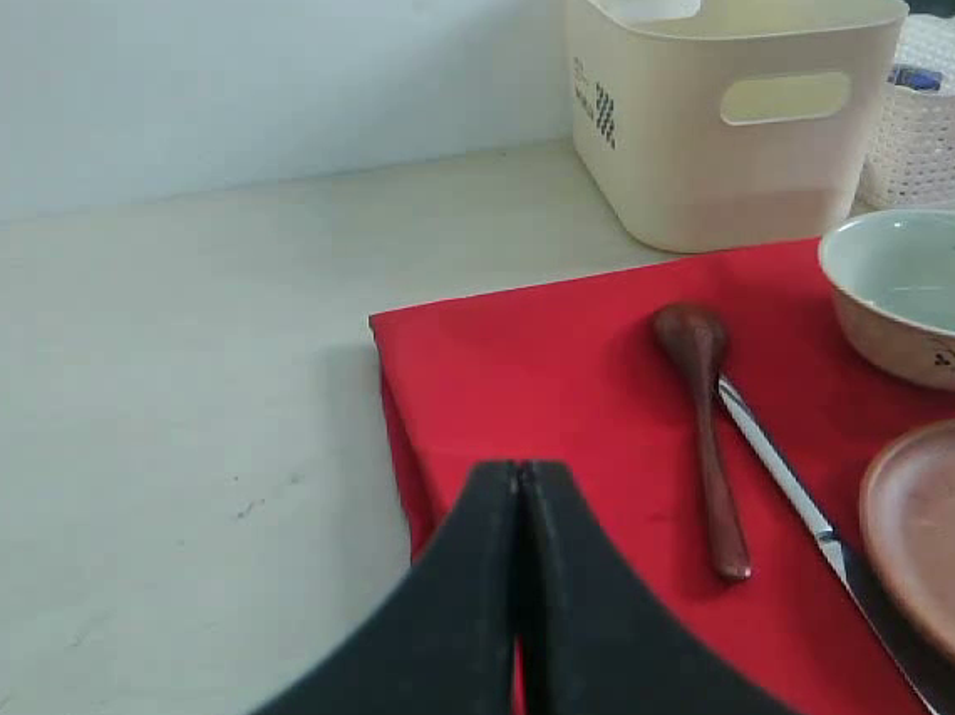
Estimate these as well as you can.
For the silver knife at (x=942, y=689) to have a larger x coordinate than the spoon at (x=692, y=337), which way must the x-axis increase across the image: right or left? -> Right.
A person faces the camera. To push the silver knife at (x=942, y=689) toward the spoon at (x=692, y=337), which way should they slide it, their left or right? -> Right.
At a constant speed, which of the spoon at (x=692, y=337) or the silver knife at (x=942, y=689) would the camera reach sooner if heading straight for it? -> The silver knife.
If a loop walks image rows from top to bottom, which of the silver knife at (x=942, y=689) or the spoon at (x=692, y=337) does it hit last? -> The silver knife.
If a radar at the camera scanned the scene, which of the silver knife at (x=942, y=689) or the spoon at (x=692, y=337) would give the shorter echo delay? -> The silver knife.
